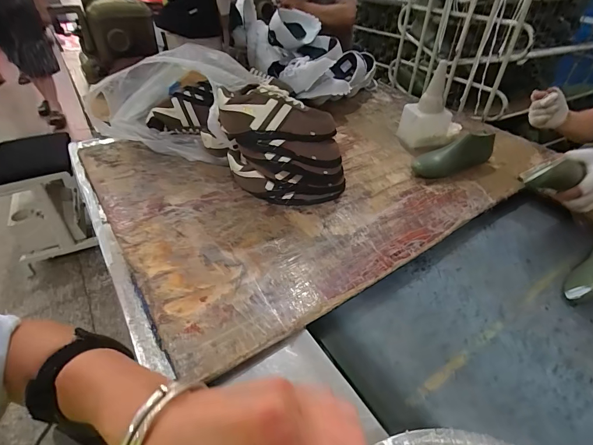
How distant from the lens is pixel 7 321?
0.906 feet

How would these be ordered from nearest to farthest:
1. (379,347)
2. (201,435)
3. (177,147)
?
(201,435)
(379,347)
(177,147)

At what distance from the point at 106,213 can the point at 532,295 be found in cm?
91.0

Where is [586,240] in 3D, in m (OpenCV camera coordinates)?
(0.653, 0.041, 0.756)

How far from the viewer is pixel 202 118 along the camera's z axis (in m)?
0.962

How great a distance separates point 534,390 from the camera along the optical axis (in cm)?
50.9

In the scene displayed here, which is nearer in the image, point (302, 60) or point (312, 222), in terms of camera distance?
point (312, 222)

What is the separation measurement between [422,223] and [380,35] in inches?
78.81

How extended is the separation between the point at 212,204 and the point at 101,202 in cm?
26.5

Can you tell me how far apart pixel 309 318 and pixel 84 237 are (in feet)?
4.790

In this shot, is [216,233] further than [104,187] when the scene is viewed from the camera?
No

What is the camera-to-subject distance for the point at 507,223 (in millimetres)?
810

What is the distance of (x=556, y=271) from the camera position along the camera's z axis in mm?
700

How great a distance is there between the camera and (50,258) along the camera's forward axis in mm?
1585

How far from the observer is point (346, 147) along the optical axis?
996mm

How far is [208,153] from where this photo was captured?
89.6cm

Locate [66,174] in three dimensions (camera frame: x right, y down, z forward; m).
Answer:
(-0.948, -0.198, 1.373)

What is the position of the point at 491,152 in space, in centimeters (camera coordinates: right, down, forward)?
(55.6, -19.8, 95.6)

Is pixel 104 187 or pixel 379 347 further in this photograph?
pixel 104 187

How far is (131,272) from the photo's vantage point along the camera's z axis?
1.989 feet

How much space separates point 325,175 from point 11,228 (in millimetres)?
1655

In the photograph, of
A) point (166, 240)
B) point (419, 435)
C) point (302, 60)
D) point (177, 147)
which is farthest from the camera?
point (302, 60)

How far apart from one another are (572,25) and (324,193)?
66.26 inches
